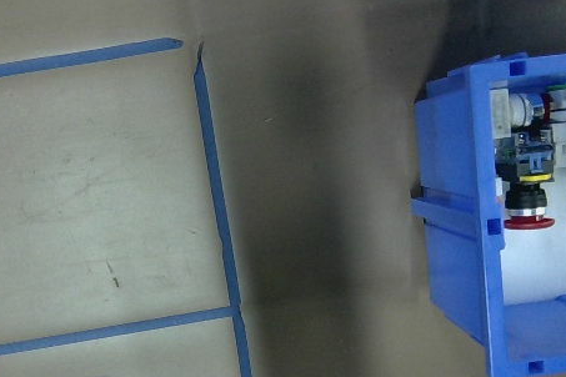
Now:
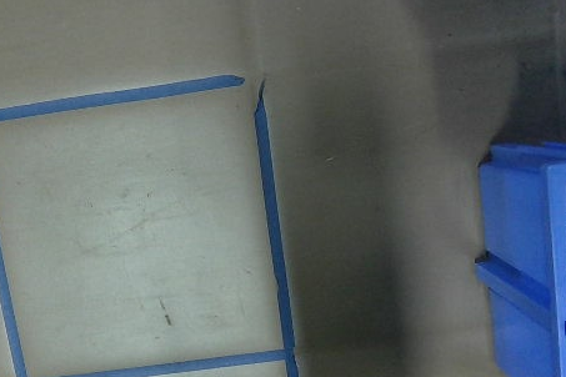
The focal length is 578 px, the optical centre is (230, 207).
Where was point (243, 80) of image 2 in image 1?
[181, 43]
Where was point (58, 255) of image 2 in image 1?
[2, 222]
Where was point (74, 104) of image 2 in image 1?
[12, 69]
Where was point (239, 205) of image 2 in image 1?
[182, 167]
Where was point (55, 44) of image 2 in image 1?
out of view
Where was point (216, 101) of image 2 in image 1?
[156, 64]
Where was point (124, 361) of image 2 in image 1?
[74, 324]
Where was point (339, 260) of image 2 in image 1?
[280, 217]
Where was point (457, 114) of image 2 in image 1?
[389, 73]
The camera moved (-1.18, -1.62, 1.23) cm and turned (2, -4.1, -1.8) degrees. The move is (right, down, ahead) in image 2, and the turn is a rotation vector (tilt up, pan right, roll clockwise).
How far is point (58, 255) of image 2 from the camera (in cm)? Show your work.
Same point in image 1: (2, 222)
Lens distortion: small
Corrected for the turn = (2, 222) rotated by (-2, 4.1, 1.8) degrees = (48, 235)
Shift in y = 235 - 255 = -20 px
Pixels from centre = 235 - 207 = 28 px
Depth = (focal length * move down - pixels from centre * move ahead) / shift = (578 * (-1.62) - 28 * 1.23) / (-20) = (-936.36 - 34.44) / (-20) = -970.8 / (-20) = 48.5 cm
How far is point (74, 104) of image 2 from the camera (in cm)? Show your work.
Same point in image 1: (12, 69)
Lens distortion: small
Corrected for the turn = (12, 69) rotated by (-2, 4.1, 1.8) degrees = (63, 87)
Shift in y = 87 - 104 = -17 px
Pixels from centre = 87 - 207 = -120 px
Depth = (focal length * move down - pixels from centre * move ahead) / shift = (578 * (-1.62) - (-120) * 1.23) / (-17) = (-936.36 - (-147.6)) / (-17) = -788.76 / (-17) = 46.4 cm
